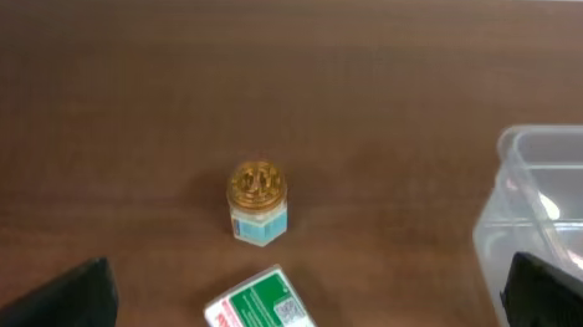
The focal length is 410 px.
> From the fingertips, how would one move along the gripper's axes to arrive at the green-and-white box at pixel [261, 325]? Report lengths in meters. Number only. Use signs: + is left and down and forward.
[+0.029, +0.125, +0.087]
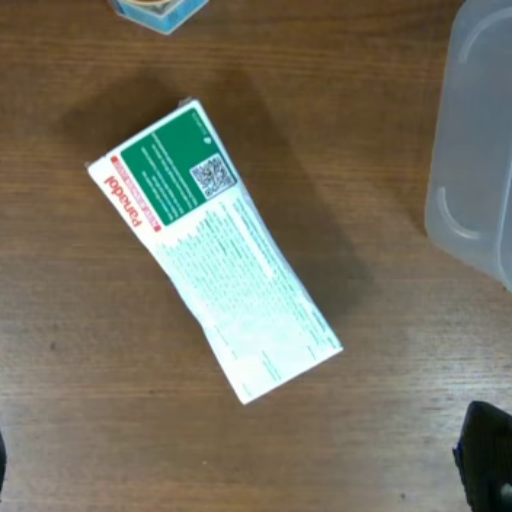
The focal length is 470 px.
> From the fingertips, how would one move along the gripper's axes to arrive at the green label? Report lengths in meters. Number only. Count left and down and forward as positive.
[+0.022, -0.026, +0.111]
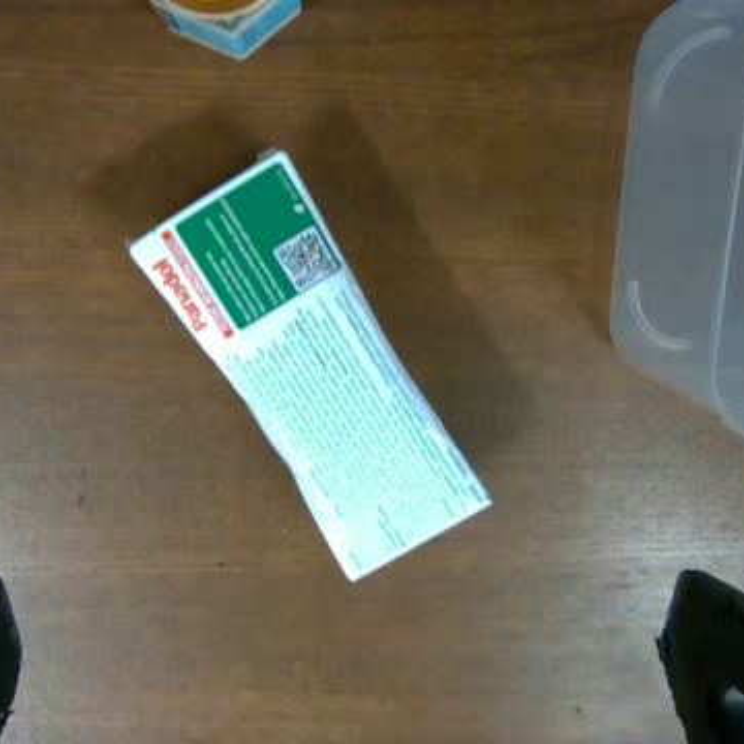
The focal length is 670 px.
> From the fingertips, how would one move along the gripper's axes to arrive at the green label? Report lengths in meters. Number only. Count left and down and forward as positive.
[+0.025, -0.024, +0.111]
